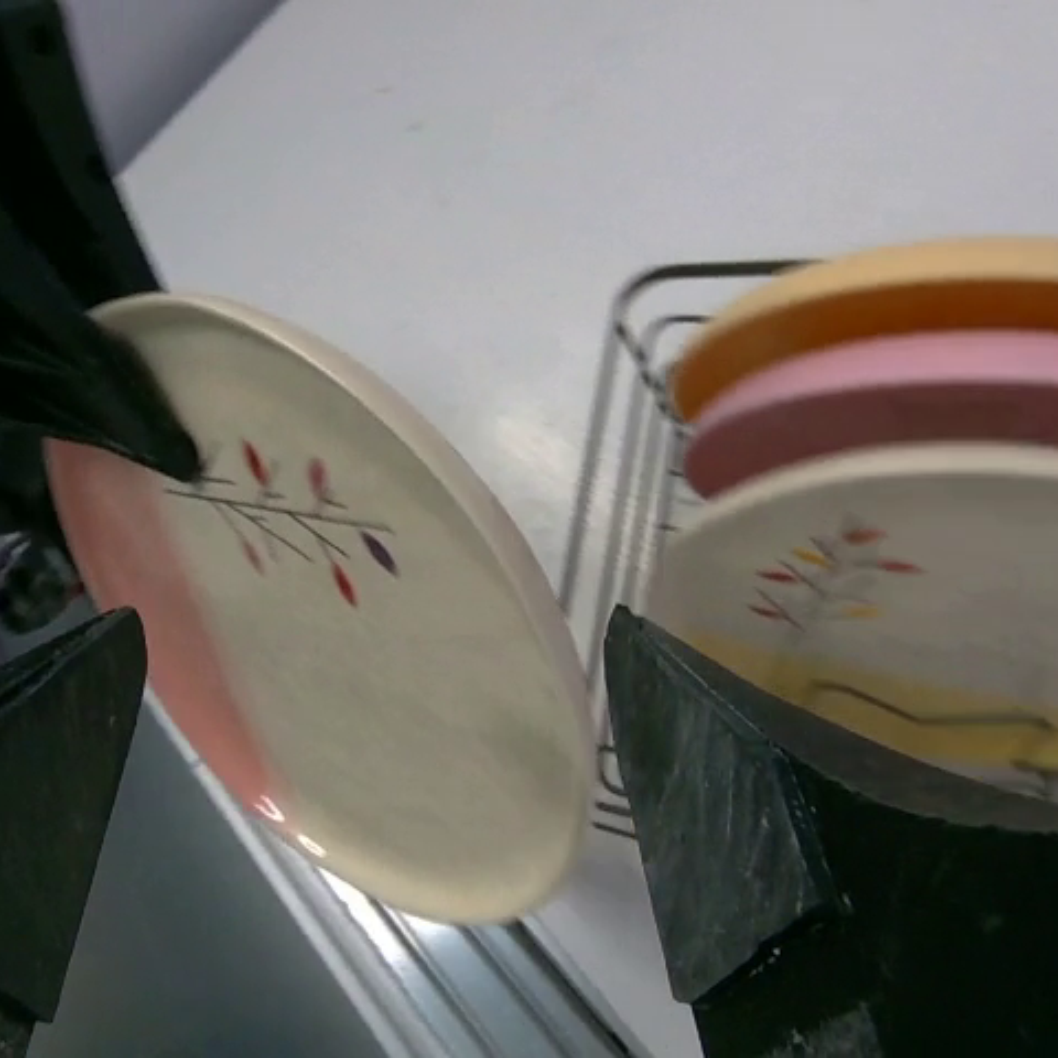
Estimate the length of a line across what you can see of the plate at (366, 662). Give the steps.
True size ≈ 19.2 cm
Edges: (106, 306), (547, 893)
Size in pixels = √((547 - 106)² + (893 - 306)²) = 734 px
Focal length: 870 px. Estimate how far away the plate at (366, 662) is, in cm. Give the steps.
Distance from the camera = focal length · true size / size in pixels = 870 · 19.2 / 734 = 22.8 cm
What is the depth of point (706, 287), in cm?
51.4
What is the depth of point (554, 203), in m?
0.577
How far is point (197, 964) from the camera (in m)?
0.493
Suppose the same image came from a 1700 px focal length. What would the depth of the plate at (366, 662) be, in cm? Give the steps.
Distance from the camera = focal length · true size / size in pixels = 1700 · 19.2 / 734 = 44.5 cm
